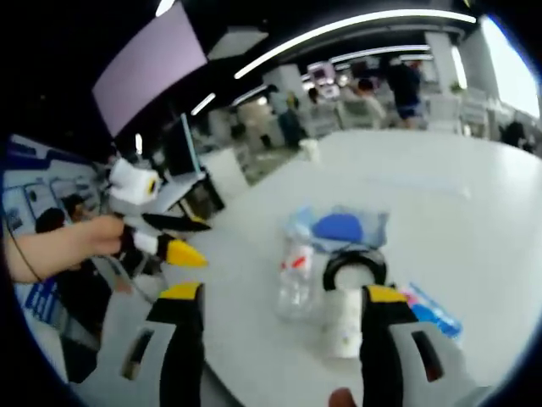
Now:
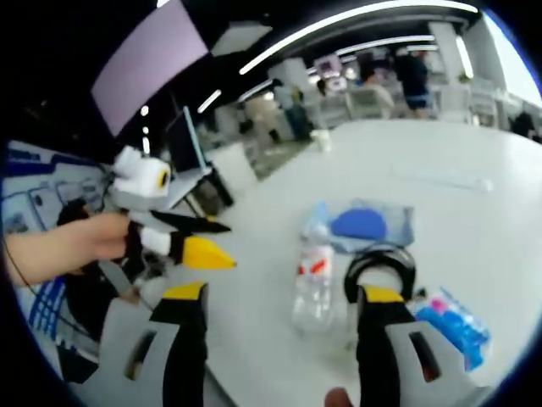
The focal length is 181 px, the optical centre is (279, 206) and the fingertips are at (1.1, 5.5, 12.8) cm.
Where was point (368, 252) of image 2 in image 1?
[345, 252]
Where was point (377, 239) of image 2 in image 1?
[353, 240]
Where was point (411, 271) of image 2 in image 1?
[382, 269]
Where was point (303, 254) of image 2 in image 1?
[286, 252]
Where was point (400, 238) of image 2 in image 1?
[374, 240]
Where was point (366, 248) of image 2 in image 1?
[342, 248]
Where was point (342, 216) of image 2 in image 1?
[323, 220]
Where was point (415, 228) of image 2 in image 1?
[388, 231]
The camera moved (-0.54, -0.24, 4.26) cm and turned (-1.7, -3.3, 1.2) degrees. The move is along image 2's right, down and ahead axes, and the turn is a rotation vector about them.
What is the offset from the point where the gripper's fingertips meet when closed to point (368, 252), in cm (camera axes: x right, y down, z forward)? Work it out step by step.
Match in image 1: (345, 252)
Lens distortion: too large to triangulate
Depth by eye ≈ 26.2 cm
Right of the camera ≈ 14.6 cm
Down from the camera ≈ 7.4 cm
From the fingertips = (right, down, depth) - fingertips = (14.6, 7.4, 26.2) - (1.1, 5.5, 12.8) = (13.5, 1.9, 13.4) cm
Between the fingers? no
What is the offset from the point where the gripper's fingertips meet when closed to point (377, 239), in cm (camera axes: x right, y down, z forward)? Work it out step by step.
Match in image 1: (353, 240)
Lens distortion: too large to triangulate
Depth by eye ≈ 27.4 cm
Right of the camera ≈ 16.8 cm
Down from the camera ≈ 5.7 cm
From the fingertips = (right, down, depth) - fingertips = (16.8, 5.7, 27.4) - (1.1, 5.5, 12.8) = (15.7, 0.2, 14.6) cm
Between the fingers? no
